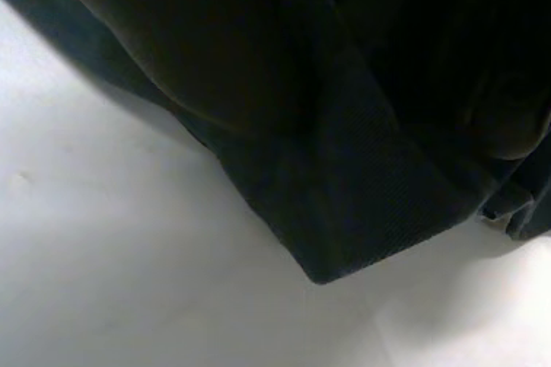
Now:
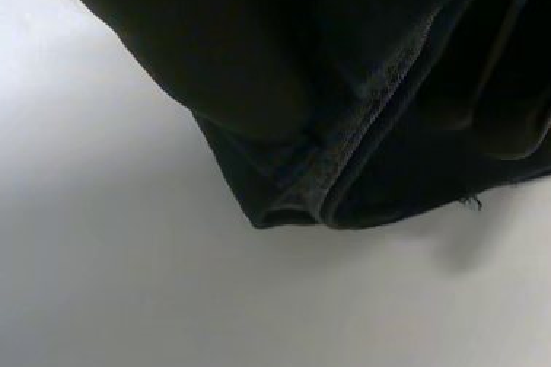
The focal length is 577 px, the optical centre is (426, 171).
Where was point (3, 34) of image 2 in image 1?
out of view
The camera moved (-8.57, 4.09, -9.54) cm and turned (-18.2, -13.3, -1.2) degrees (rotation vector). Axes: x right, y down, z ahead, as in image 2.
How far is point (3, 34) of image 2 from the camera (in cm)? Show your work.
Same point in image 1: out of view, so can't triangulate
Depth ~ 12.6 cm
